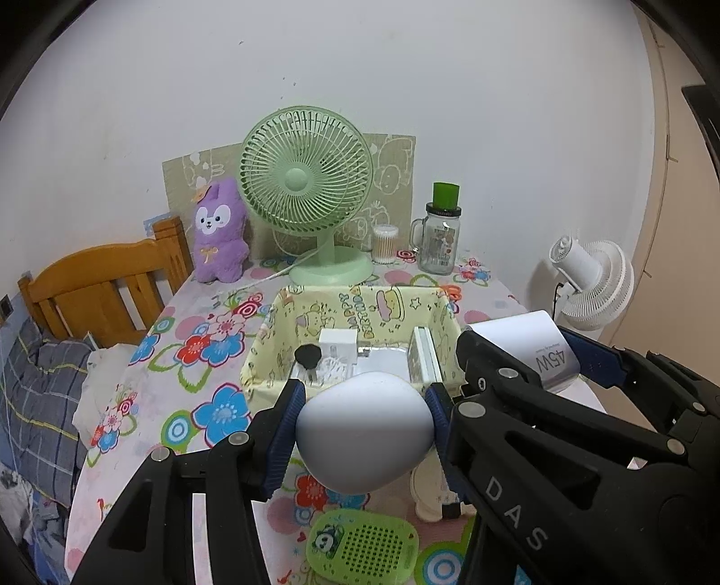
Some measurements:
- Depth reading at the surface at (514, 234), in centimeters?
- 68.8 centimetres.
- Tell which is farther away: the surface at (215, 373) or the surface at (571, 164).
- The surface at (571, 164).
- What's the depth to the surface at (521, 405), in centimeters?
- 6.8 centimetres.
- checking depth order, the surface at (155, 181) or the surface at (598, 361) nearer the camera?
- The surface at (598, 361).
- What is the distance between the camera and the surface at (337, 484), in centimeters?
- 8.7 centimetres.
